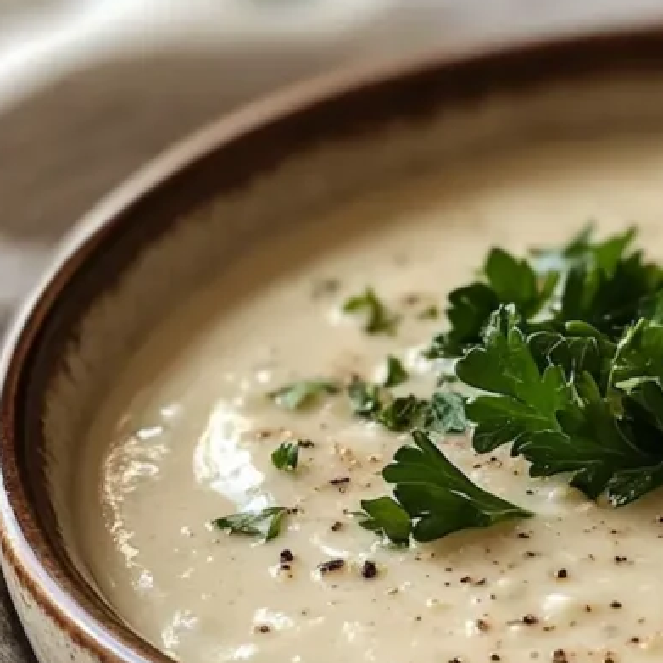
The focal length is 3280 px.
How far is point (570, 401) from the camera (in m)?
0.34
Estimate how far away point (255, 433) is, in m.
0.36
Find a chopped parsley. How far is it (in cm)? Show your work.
Pixel: (431, 497)
Edges: (360, 502), (531, 512)
Span in the image = √((531 - 360)² + (512 - 502)²) = 171 px
Actual span ≈ 1.7 cm
Distance = focal length × actual span / span in the image = 3280 × 1.7 / 171 = 32.6 cm
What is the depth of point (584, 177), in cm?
41.7
